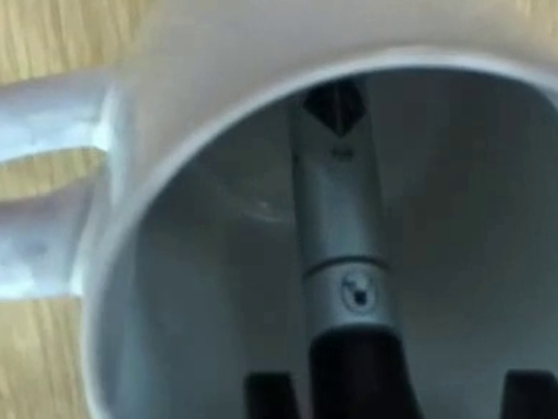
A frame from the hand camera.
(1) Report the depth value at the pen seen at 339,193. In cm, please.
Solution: roughly 19.2 cm
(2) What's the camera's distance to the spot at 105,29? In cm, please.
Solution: roughly 24.6 cm
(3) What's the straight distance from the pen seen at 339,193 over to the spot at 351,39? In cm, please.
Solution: roughly 5.4 cm
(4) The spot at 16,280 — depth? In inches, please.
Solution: roughly 5.9 in
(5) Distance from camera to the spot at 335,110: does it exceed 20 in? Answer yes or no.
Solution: no
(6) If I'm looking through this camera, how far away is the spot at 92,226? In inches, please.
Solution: roughly 5.8 in
